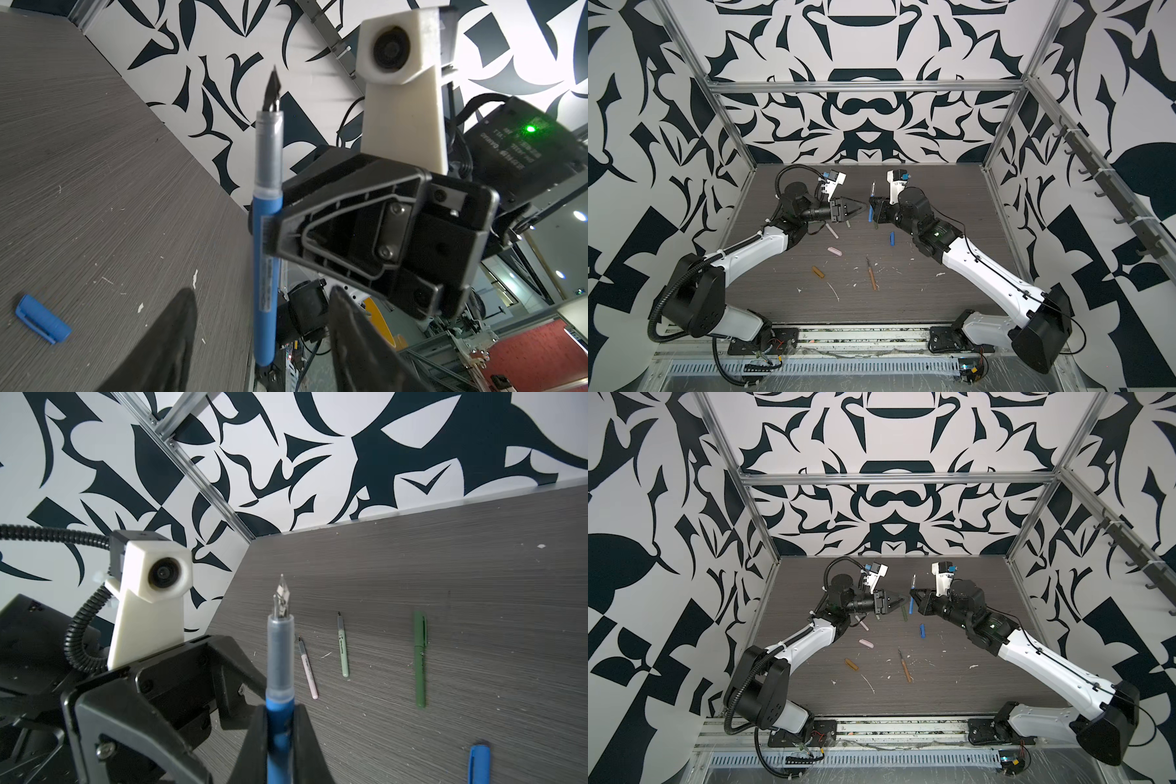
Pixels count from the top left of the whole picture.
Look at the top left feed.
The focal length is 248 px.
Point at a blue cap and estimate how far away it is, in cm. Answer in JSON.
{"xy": [43, 319], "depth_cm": 25.1}
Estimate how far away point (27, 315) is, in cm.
24.7
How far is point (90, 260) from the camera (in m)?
0.325
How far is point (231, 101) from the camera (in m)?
0.680
